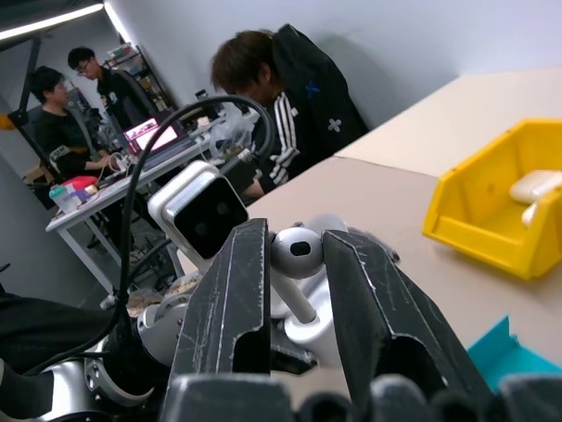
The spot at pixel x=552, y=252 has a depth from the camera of 12 inches.
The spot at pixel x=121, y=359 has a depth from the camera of 12 inches.
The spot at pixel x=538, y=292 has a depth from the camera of 12 inches.
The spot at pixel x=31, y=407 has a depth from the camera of 11 inches.
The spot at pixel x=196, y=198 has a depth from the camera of 8 inches.
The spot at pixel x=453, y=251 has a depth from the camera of 15 inches.
